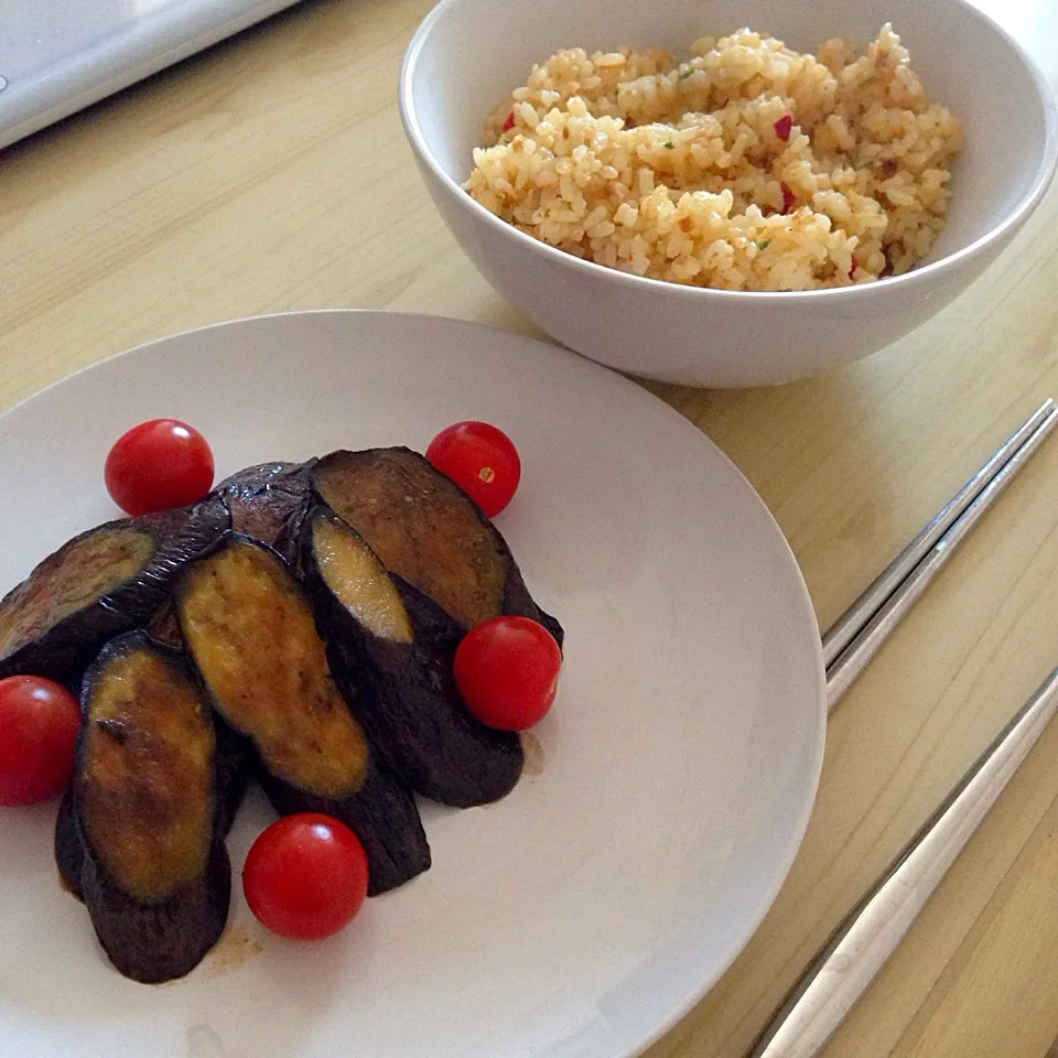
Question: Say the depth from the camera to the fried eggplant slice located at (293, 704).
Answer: 31.6 cm

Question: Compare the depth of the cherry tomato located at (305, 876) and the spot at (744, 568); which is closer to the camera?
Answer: the cherry tomato located at (305, 876)

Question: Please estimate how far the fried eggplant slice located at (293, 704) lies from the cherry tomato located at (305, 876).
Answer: 4.0 cm

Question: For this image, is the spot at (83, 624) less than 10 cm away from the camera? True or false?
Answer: false

